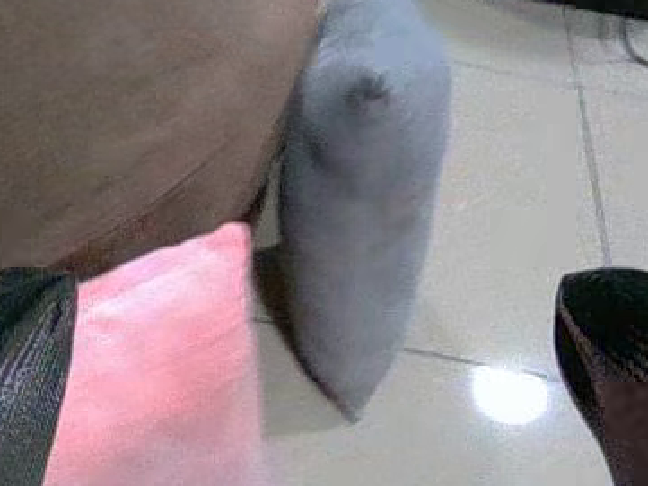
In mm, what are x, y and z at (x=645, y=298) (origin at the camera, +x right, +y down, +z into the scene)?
(37, 6, 87)

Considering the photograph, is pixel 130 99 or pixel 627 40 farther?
pixel 627 40

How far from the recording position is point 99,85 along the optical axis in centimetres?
48.3

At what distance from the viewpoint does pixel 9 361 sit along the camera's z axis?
7.4 centimetres

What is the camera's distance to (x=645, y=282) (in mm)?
91

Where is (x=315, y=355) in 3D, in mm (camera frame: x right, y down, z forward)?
(-11, 117, 757)

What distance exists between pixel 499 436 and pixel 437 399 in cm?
7.4

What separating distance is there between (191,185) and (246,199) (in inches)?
4.36

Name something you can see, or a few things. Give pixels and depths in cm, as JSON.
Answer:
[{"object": "grey pillow", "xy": [359, 176], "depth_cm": 59.5}]

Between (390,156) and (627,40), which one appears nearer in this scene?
(390,156)

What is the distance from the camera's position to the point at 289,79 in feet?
2.012

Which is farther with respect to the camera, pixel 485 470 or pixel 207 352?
pixel 485 470

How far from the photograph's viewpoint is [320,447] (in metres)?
0.754

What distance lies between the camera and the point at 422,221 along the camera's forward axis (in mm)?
677

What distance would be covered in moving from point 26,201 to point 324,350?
378 millimetres

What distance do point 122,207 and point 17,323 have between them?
41.6 centimetres

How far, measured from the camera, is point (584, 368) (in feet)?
0.333

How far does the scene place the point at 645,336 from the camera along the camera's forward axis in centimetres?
8.5
